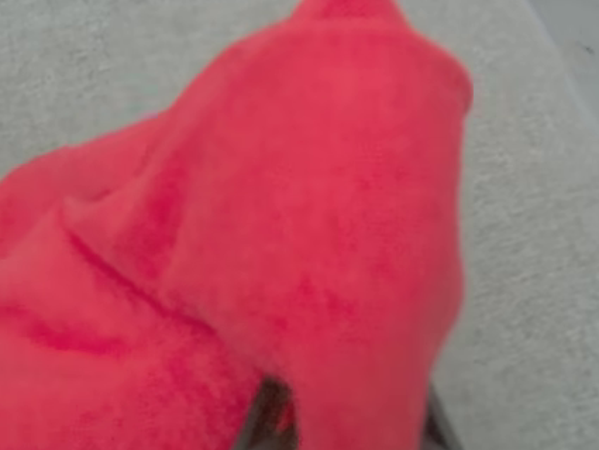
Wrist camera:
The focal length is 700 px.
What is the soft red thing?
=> It is a piece of plush red fabric, possibly a towel or cloth.
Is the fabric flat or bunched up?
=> The fabric is bunched up, with loose folds and creases.
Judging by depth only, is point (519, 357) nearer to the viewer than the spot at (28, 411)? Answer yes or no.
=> No.
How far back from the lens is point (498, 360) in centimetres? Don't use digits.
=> Eighteen centimetres.
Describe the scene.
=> A soft red cloth fills much of the view, bunched up in front of the camera. Behind it is a plain, speckled grey surface. Dark parts, likely the gripper's fingers, show at the bottom edge by the cloth.
